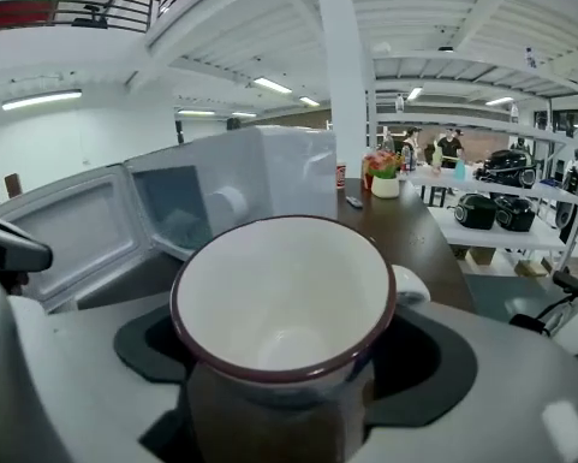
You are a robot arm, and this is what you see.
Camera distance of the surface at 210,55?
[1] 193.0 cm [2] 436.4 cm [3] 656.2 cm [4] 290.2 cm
[1] 193.0 cm
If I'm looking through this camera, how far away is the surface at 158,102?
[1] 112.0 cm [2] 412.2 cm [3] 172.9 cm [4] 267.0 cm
[4] 267.0 cm
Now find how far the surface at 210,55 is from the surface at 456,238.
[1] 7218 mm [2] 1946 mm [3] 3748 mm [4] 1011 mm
[3] 3748 mm
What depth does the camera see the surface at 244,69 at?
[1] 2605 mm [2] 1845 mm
[1] 2605 mm
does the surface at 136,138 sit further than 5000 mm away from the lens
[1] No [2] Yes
[1] No
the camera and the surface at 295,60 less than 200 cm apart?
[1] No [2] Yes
[1] No
